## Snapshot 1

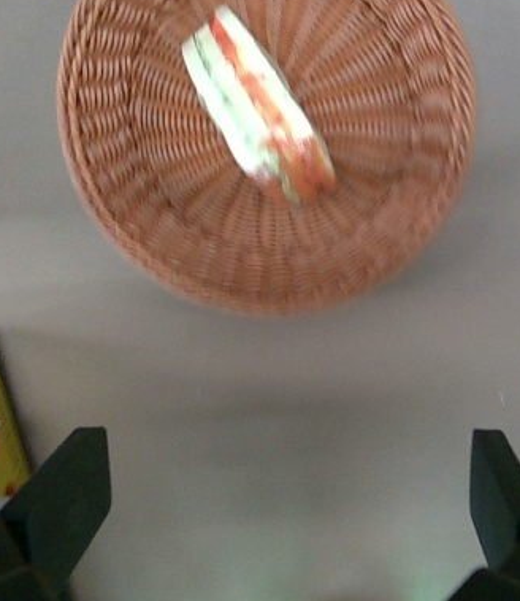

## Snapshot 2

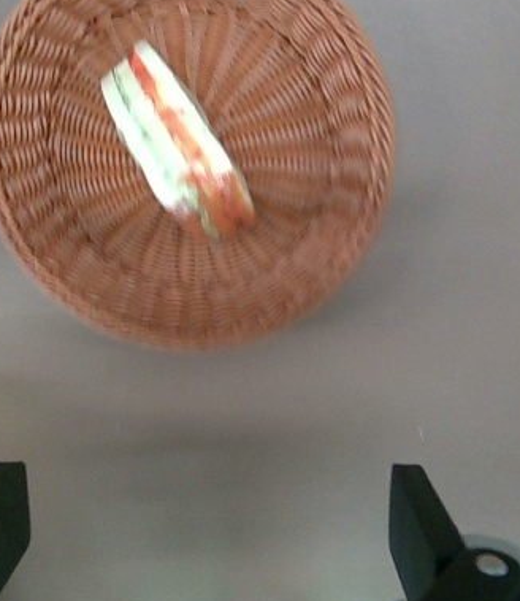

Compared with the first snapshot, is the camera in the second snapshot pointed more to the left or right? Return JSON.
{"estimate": "right"}
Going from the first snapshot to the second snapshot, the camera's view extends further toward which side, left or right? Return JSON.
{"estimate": "right"}
